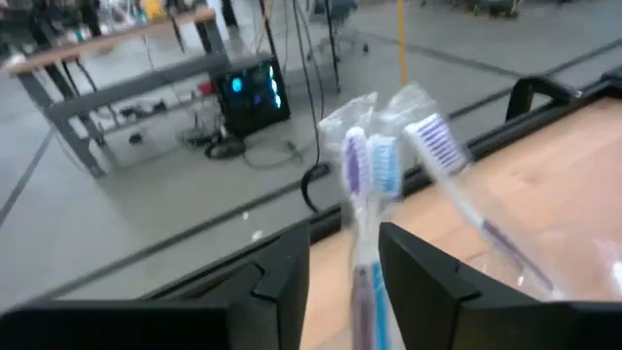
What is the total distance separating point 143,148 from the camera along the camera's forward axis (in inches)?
99.30

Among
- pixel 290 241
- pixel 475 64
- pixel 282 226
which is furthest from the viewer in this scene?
pixel 475 64

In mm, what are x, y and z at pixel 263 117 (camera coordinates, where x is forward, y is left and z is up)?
(2393, 377, 462)

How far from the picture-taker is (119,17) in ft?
6.98

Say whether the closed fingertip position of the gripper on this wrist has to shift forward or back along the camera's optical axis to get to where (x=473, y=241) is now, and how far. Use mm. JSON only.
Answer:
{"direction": "forward", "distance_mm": 172}

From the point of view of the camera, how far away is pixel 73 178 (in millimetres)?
2330

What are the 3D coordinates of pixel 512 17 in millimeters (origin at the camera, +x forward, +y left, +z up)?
(3421, -2188, 1769)

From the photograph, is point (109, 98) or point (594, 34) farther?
point (594, 34)

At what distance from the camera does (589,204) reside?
0.29 m

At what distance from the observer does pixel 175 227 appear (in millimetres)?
1696

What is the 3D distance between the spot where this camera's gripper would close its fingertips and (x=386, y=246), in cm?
1.8

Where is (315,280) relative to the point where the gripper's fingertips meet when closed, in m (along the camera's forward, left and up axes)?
(0.168, 0.009, -0.071)

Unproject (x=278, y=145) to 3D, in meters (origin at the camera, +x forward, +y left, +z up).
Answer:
(2.171, 0.242, 0.225)

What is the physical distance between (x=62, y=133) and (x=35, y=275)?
0.92m

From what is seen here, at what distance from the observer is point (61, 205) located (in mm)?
2070

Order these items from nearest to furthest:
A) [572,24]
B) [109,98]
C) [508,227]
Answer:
[508,227] < [109,98] < [572,24]

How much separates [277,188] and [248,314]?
1.77 metres

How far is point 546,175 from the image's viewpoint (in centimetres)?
33.1

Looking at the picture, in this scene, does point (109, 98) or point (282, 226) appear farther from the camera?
point (109, 98)

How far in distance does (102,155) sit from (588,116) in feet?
9.82

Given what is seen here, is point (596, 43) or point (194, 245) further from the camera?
point (596, 43)

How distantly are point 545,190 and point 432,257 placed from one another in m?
0.32

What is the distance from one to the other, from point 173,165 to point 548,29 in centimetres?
355.2

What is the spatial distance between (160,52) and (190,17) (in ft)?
2.54

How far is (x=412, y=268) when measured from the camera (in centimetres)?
7.8

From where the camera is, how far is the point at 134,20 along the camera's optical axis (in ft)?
6.98

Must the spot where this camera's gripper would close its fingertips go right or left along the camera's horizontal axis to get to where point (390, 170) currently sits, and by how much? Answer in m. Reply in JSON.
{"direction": "right", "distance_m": 0.026}
